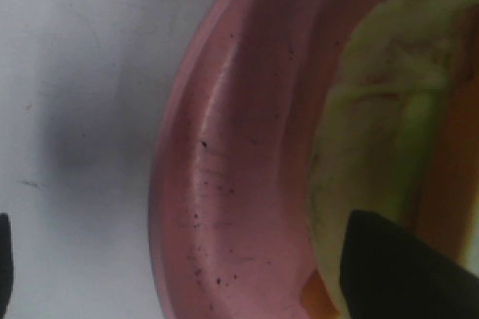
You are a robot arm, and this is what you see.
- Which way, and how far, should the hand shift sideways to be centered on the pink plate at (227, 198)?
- right: 1.7 cm
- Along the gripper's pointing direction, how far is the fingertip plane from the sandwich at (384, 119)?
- 2.5 cm
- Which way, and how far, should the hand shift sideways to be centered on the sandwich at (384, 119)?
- right: 5.8 cm
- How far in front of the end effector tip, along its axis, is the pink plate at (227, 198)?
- 4.2 cm
